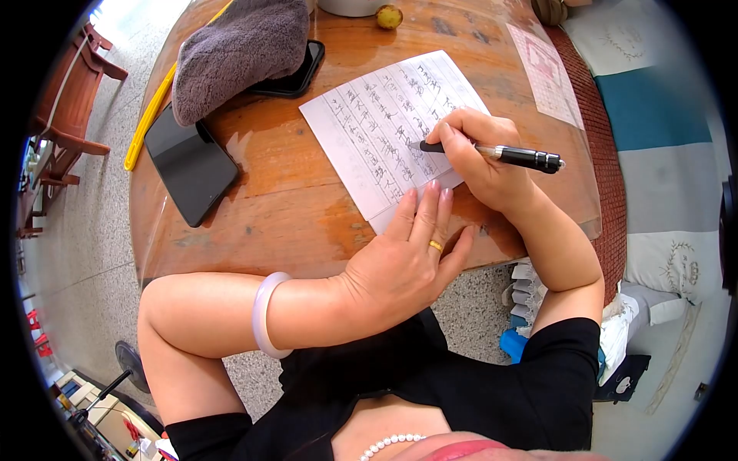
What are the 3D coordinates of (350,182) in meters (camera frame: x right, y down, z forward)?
(-0.024, -0.048, 0.211)

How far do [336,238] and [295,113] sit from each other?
0.434ft

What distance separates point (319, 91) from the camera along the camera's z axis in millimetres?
205

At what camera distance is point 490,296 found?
3.344ft

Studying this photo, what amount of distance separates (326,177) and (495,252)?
0.647ft

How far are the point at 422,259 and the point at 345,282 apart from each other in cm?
6.2

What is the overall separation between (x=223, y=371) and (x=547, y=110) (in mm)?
529

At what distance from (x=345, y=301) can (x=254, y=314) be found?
2.65 inches

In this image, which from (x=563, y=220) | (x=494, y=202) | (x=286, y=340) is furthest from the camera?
(x=563, y=220)

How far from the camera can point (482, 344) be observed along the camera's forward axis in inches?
40.63

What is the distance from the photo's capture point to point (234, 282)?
0.521ft

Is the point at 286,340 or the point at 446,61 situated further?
the point at 446,61

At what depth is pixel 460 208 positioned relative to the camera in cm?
23.8

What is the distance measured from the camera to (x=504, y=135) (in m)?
0.145

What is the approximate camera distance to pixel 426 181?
225 mm

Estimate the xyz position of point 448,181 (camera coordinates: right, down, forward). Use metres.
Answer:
(0.072, -0.054, 0.228)

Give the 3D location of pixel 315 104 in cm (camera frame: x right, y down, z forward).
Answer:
(-6.0, -12.6, 19.8)

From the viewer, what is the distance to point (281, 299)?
155 millimetres

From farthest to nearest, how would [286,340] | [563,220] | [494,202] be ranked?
[563,220] > [494,202] > [286,340]

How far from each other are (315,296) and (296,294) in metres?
0.014

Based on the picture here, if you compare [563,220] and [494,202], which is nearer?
[494,202]

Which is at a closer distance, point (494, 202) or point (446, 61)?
point (494, 202)

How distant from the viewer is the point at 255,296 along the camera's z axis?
5.80 inches
